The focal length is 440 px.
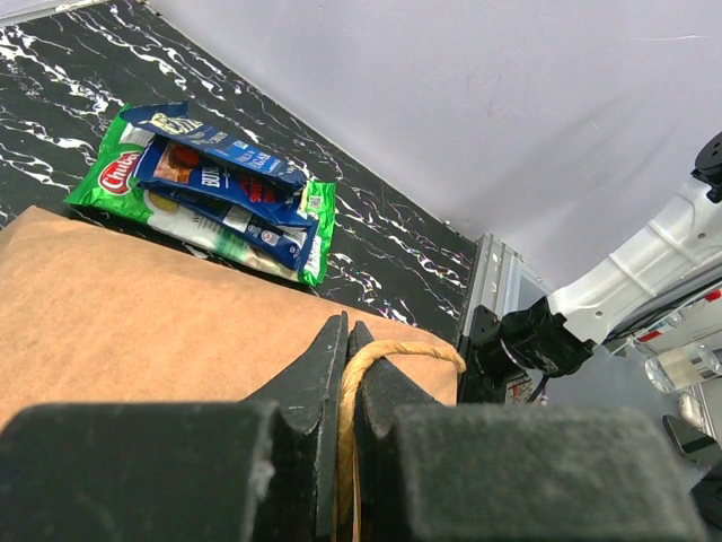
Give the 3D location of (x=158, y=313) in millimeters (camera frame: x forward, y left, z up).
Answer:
(404, 178, -36)

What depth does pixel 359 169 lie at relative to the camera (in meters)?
0.737

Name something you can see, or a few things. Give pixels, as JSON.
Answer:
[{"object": "twisted handle", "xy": [402, 349]}]

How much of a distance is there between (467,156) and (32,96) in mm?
601

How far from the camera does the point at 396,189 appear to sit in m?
0.767

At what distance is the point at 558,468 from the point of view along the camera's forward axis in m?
0.030

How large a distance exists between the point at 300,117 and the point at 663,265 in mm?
581

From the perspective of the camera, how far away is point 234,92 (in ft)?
2.262

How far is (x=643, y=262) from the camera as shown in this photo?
453mm

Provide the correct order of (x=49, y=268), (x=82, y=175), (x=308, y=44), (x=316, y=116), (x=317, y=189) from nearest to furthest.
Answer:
(x=49, y=268) < (x=82, y=175) < (x=317, y=189) < (x=308, y=44) < (x=316, y=116)

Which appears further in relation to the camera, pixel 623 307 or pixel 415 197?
pixel 415 197

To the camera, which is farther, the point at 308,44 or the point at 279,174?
the point at 308,44

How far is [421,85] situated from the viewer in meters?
0.680

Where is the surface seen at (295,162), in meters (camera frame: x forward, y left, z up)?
(0.665, 0.087, 0.168)

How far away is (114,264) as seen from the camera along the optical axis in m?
0.404

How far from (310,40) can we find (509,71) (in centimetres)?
30.8

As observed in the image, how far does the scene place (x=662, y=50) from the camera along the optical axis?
0.559m

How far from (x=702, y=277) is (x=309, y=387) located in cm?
84.2
